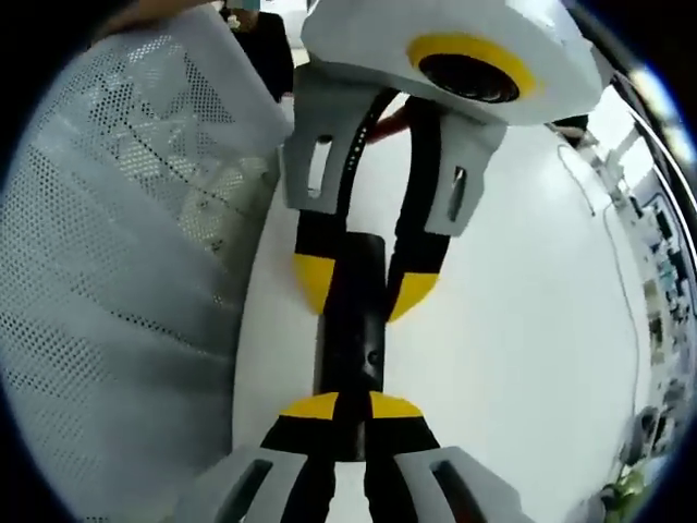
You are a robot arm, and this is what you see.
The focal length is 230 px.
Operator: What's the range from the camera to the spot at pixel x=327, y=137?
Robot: That's 80 millimeters.
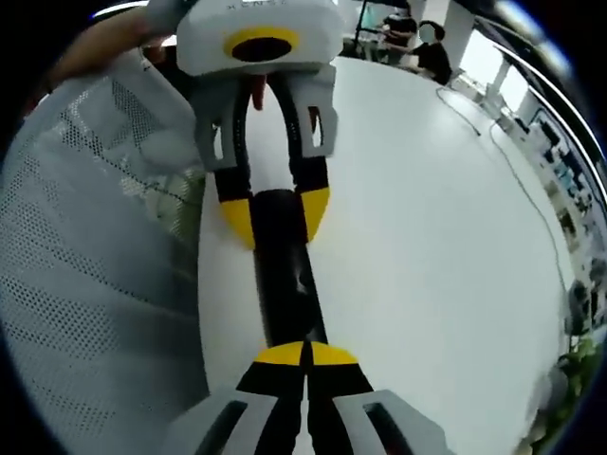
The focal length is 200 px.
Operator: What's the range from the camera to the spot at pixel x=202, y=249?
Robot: That's 162 millimeters.
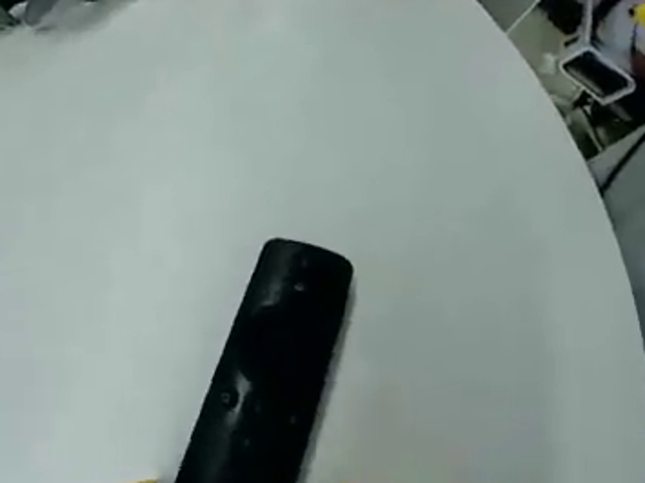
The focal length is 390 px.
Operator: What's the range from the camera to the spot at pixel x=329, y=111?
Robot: That's 222 millimeters.
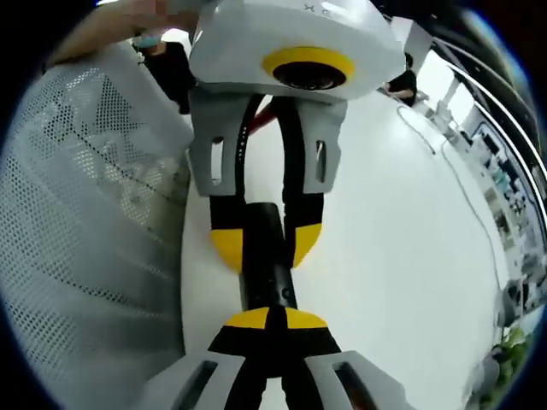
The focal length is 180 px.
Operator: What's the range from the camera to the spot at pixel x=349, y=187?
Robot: That's 217 millimeters.
